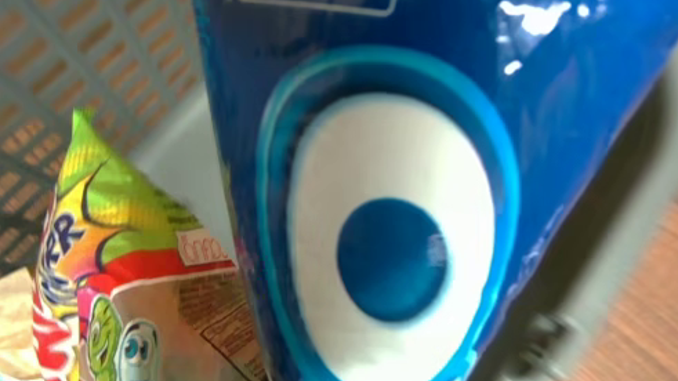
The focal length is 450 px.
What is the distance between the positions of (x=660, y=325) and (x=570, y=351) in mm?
400

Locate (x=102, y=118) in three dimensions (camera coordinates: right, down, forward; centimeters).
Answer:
(-18.3, -5.6, 35.0)

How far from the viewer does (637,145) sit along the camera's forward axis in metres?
0.194

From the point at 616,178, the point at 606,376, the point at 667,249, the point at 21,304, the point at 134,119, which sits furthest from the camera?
the point at 667,249

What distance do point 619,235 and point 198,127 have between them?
1.189 feet

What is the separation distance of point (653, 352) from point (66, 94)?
58.8cm

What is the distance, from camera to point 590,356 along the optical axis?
0.447 m

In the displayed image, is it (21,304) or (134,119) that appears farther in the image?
(134,119)

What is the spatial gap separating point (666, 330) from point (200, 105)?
53.5 cm

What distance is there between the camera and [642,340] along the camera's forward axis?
459 millimetres

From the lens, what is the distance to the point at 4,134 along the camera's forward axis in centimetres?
28.6

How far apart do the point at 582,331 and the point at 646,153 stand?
83 millimetres

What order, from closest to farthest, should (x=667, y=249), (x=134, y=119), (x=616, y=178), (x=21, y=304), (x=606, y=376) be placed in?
(x=616, y=178) < (x=21, y=304) < (x=134, y=119) < (x=606, y=376) < (x=667, y=249)

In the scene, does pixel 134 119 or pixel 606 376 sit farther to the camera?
pixel 606 376

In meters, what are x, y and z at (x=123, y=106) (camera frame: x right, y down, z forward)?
(-0.173, -0.067, 0.364)

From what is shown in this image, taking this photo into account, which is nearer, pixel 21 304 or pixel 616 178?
pixel 616 178

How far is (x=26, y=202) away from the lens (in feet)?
1.102

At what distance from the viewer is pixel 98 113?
34.5 centimetres

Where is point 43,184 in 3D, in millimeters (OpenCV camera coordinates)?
(-224, -5, 341)

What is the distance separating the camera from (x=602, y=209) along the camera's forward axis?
0.192 meters

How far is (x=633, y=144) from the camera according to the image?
19.5 cm

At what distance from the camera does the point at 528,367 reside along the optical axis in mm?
171

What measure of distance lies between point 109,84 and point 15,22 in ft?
0.295
